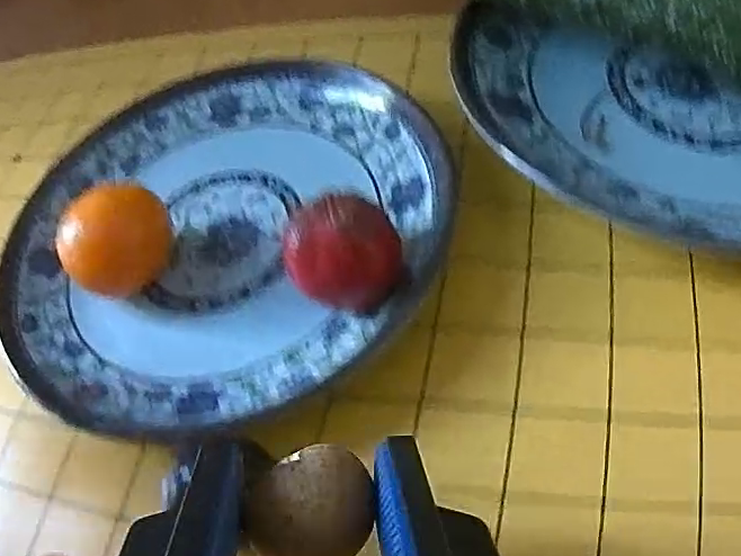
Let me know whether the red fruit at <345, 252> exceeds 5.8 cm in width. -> no
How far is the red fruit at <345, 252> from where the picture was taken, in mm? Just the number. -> 166
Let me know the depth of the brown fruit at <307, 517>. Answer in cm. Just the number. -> 11.3
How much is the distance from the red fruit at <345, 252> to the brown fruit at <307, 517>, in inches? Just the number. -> 2.8
